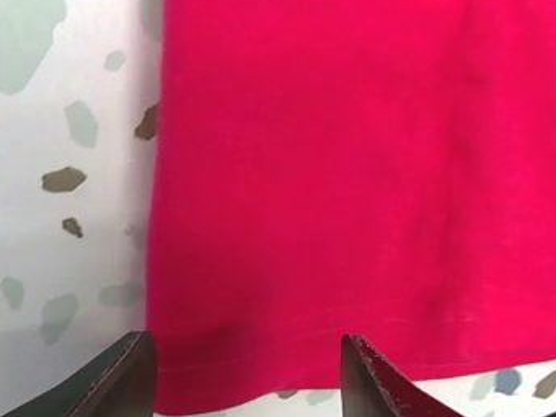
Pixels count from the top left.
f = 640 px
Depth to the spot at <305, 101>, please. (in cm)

17.5 centimeters

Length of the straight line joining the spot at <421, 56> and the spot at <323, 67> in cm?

3.3 centimeters

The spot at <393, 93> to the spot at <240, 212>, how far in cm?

5.8 centimeters

